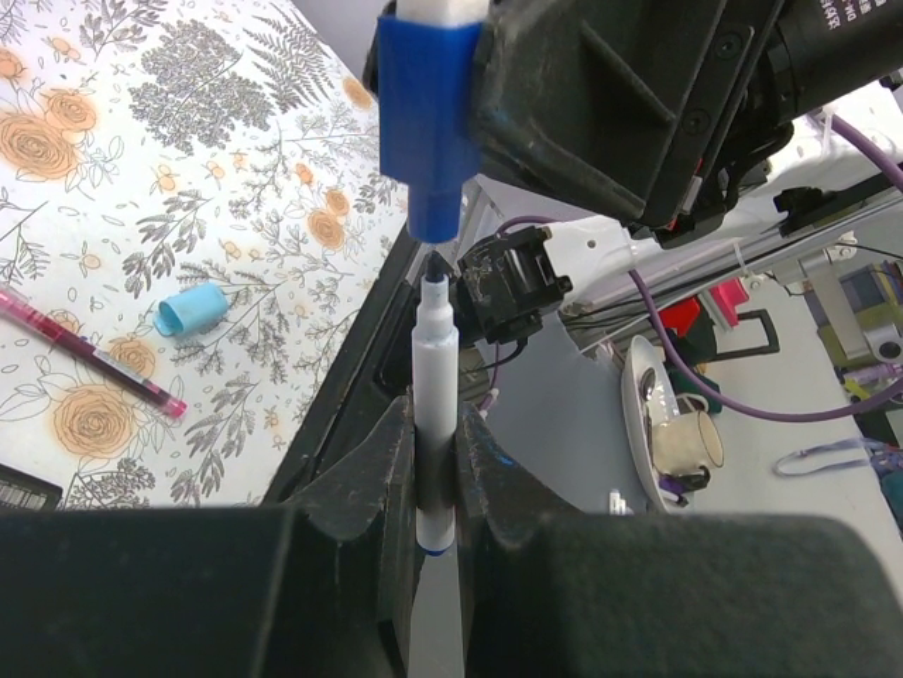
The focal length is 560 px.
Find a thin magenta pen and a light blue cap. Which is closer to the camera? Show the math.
Thin magenta pen: at (89, 353), depth ≈ 30.0 cm
Light blue cap: at (189, 311), depth ≈ 34.3 cm
Comparison: 30.0 < 34.3
Answer: thin magenta pen
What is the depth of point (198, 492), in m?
0.324
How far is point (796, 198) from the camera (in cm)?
42.4
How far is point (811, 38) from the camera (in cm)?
18.4
